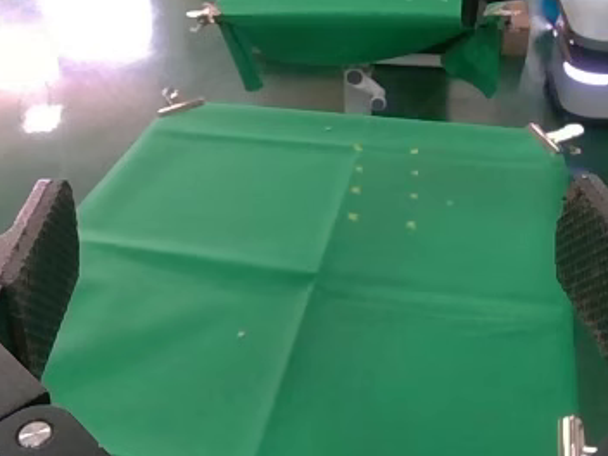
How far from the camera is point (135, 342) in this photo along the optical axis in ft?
2.541

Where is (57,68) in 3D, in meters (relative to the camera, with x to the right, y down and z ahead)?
(-0.929, -0.603, 2.750)

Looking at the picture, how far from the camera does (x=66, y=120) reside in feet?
8.085

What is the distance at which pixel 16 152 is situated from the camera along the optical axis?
2304 millimetres

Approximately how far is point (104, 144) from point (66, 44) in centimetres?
81.9

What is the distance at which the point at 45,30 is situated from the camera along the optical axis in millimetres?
3032

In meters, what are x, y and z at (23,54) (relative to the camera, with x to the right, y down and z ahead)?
(-1.107, -0.684, 2.859)

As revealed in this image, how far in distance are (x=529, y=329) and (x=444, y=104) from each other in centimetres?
169.3

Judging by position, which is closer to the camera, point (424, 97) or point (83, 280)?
point (83, 280)

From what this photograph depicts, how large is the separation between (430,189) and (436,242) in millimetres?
111

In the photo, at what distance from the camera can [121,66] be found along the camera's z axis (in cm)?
276.1

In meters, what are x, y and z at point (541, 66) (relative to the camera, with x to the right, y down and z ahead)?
(0.812, -0.558, 2.581)

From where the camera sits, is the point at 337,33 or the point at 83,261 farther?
the point at 337,33

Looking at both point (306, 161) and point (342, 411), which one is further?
point (306, 161)

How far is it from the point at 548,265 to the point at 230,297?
0.350 meters

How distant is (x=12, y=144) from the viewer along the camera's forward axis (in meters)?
2.352

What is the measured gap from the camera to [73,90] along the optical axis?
8.599 feet

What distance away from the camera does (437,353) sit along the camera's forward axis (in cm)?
75.0

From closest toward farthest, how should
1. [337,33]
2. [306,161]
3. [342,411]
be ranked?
[342,411] → [306,161] → [337,33]

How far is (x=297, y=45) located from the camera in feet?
4.964

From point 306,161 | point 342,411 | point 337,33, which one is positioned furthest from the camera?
point 337,33

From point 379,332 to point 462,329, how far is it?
83 millimetres

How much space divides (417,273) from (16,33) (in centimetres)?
268.3
